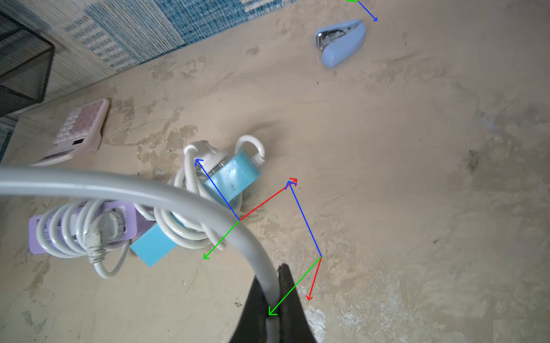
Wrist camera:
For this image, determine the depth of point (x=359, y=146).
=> The depth is 22.4 cm.
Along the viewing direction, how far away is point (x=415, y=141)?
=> The depth is 20.7 cm.
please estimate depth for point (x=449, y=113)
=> 20.3 cm or so.
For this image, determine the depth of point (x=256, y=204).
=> Close to 24.5 cm.
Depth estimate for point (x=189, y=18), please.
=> It's 36.2 cm away.
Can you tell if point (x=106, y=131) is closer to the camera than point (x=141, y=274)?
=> no
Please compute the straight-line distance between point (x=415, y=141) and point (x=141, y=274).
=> Roughly 38.1 cm.
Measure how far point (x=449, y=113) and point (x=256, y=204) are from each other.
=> Straight line: 23.1 cm.
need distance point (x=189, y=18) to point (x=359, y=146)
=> The distance is about 37.8 cm.
